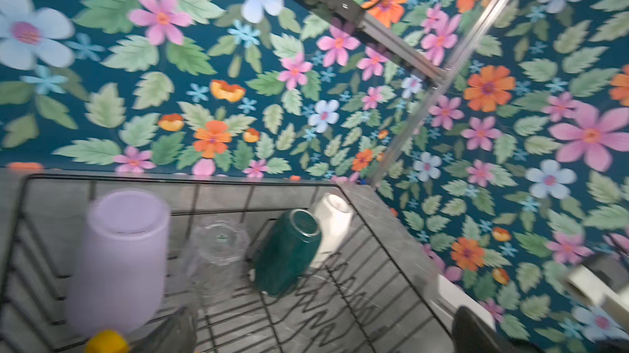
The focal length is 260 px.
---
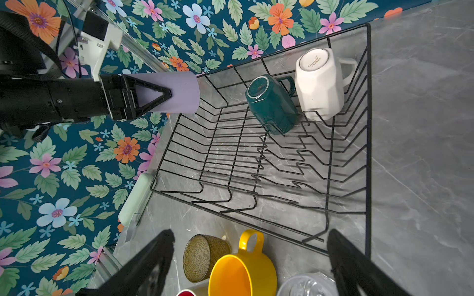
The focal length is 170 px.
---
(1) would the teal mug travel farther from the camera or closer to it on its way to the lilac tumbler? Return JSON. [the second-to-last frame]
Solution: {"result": "closer"}
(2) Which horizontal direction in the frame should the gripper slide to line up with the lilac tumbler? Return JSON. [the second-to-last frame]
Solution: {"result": "left"}
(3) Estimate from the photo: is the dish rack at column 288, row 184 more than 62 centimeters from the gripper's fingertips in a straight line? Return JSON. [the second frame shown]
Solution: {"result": false}
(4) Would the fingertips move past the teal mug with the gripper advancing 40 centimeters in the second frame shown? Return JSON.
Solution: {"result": true}
